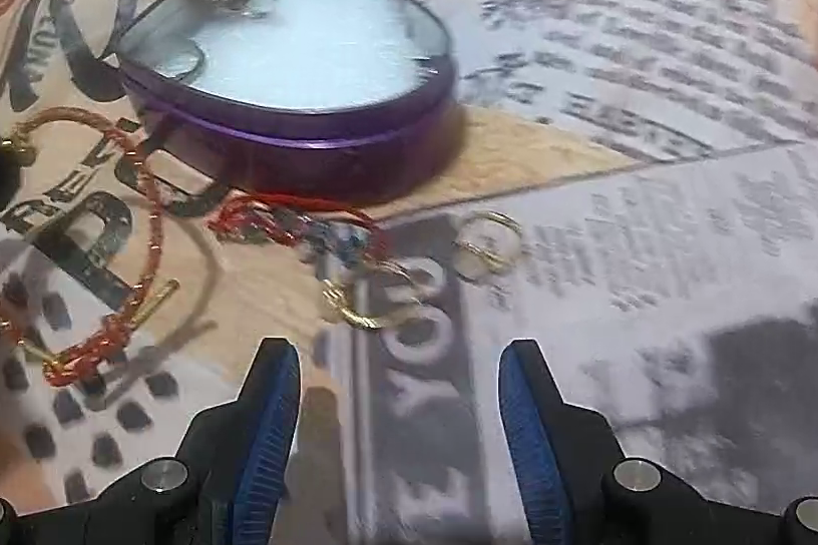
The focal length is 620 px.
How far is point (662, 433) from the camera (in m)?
0.123
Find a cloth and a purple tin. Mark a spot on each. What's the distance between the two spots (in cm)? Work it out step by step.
Cloth: at (781, 206), depth ≈ 15.4 cm
Purple tin: at (386, 147), depth ≈ 15.7 cm
Difference across the image ≈ 11.5 cm
Depth difference = 15.7 - 15.4 = 0.3 cm
Total distance = √(difference across the image² + depth difference²) = √(11.5² + 0.3²) = 11.5 cm
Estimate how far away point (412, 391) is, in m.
0.137
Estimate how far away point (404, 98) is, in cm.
15.0
